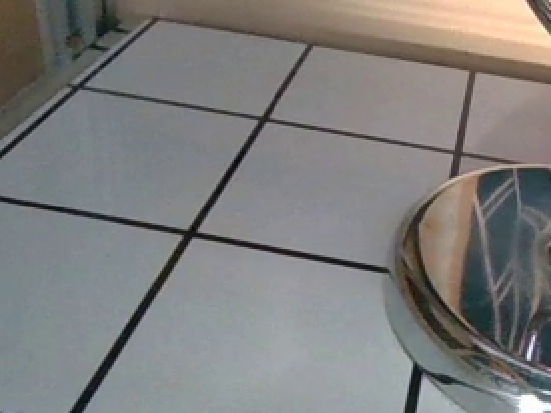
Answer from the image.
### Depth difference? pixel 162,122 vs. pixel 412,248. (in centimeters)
11.2 cm

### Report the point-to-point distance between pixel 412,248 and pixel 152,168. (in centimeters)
13.4 cm

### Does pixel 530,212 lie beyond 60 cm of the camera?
Nope

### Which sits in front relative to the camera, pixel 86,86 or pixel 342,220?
Pixel 342,220

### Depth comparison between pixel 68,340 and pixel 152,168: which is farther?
Pixel 152,168

